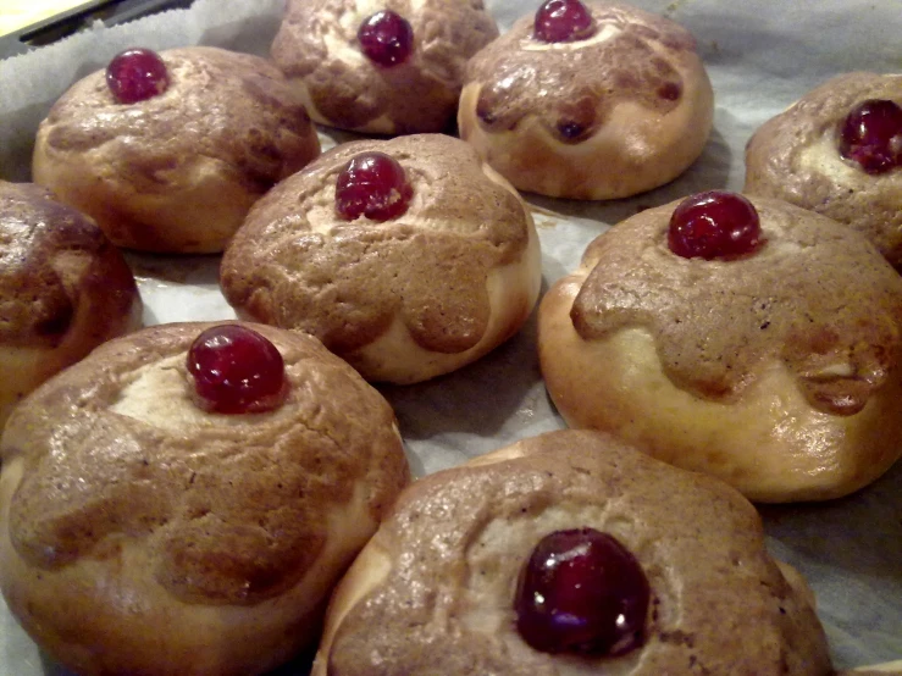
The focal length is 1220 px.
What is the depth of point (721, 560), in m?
0.201
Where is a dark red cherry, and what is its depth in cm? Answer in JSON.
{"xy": [582, 596], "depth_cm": 18.6}
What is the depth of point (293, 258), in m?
0.275
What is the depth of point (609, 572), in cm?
18.9
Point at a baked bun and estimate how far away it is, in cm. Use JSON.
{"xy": [496, 537], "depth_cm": 20.3}
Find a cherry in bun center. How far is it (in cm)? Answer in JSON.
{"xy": [714, 226], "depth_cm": 25.1}
